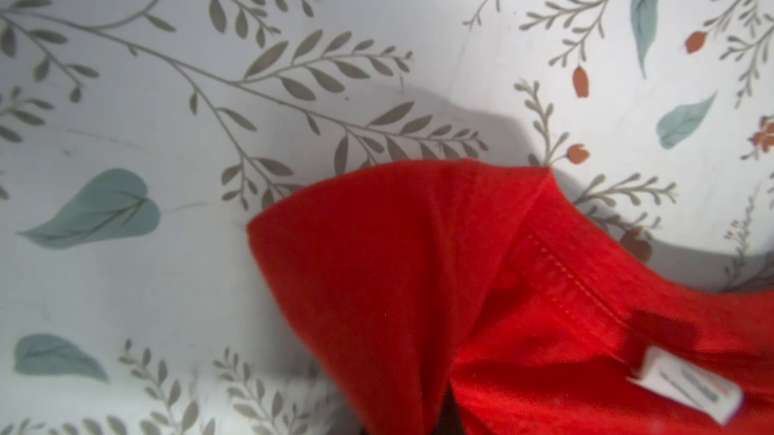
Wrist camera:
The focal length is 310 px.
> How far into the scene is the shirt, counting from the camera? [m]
0.103m
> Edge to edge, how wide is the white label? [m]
0.013m
